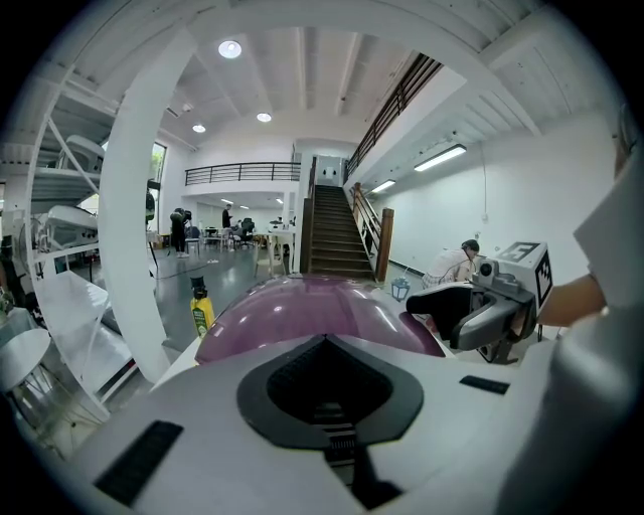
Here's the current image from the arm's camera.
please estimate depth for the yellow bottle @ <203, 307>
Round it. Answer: Roughly 1 ft.
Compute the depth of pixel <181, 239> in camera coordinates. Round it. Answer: 11 ft from the camera.
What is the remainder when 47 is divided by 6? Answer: The remainder is 5, because 6 times 7 is 42 and 47 minus 42 is 5.
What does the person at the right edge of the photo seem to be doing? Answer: Operating a hand-held gripper
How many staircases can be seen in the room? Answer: One
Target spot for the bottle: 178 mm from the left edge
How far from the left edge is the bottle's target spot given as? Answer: The bottle's target spot is given as 178 mm from the left edge.
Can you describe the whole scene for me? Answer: This is a wide fisheye view of a bright, white-walled workshop with a high ceiling, a staircase and a railed upper level. A shiny purple curved surface is close to the camera, and a hand-held device is off to the right. A few people are working in the background.
